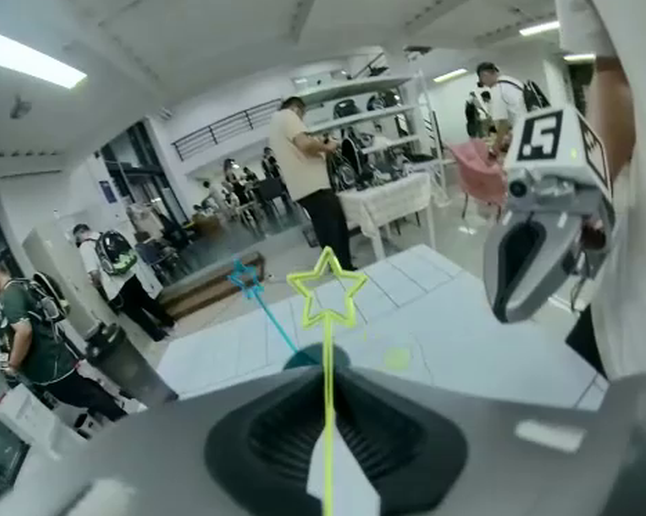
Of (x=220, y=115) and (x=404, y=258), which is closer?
(x=404, y=258)

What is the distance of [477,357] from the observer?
0.794 feet

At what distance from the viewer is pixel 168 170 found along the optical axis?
14.866 feet

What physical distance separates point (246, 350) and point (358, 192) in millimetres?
1291

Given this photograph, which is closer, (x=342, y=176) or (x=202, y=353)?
(x=202, y=353)

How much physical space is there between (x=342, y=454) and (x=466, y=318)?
0.930ft

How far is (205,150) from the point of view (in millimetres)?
4548

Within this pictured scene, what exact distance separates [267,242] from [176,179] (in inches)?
145.72

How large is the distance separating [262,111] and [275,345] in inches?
224.17

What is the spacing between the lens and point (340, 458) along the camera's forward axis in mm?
194

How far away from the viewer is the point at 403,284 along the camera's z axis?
0.440 metres

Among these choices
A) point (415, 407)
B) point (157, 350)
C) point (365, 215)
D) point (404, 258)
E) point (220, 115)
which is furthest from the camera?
point (220, 115)

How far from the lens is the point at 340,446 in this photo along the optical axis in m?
0.207

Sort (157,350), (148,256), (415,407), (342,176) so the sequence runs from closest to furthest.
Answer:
(415,407) < (342,176) < (157,350) < (148,256)

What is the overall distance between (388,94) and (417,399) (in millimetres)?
3367

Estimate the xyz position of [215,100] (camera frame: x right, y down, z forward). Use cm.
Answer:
(-262.5, -386.8, 407.8)

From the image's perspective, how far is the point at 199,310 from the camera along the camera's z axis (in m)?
2.493

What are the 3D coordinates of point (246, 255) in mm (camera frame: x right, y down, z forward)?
(-1187, -47, 3144)

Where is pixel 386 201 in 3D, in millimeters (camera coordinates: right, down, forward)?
(424, -381, 1336)

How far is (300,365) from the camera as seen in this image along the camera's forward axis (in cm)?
21.8

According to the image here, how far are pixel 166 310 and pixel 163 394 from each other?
3048 millimetres

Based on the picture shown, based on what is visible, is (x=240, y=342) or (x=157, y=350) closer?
(x=240, y=342)

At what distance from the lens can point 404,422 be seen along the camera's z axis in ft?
0.192
